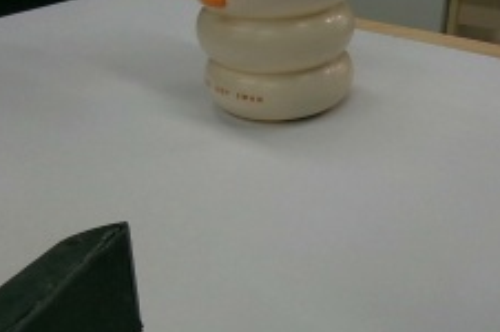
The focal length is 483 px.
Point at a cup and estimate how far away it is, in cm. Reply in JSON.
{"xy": [275, 30], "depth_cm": 27.6}
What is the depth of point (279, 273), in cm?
20.6
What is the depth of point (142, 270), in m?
0.209
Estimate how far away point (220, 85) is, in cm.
30.6
